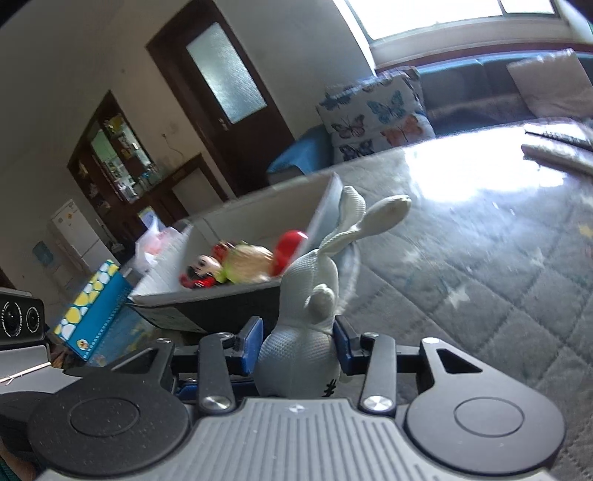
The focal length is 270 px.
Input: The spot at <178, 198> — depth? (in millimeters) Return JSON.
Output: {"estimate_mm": 2924}
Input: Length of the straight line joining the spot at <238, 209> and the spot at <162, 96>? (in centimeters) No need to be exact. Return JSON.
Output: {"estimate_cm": 254}
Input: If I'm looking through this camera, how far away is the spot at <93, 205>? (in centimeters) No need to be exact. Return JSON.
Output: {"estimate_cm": 375}
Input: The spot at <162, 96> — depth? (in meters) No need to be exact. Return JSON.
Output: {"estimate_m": 2.11}
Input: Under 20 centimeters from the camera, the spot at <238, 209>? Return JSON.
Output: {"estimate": false}
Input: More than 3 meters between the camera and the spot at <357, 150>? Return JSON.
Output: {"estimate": false}
